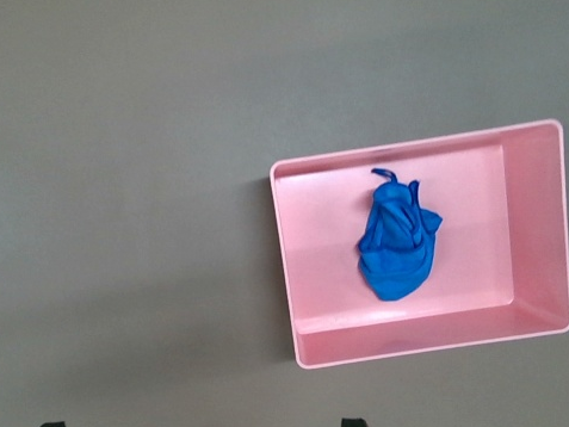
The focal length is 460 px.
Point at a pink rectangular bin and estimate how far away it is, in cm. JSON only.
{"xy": [499, 285], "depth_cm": 62.2}
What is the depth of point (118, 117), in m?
0.600
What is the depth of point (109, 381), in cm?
65.4
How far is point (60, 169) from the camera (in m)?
0.612
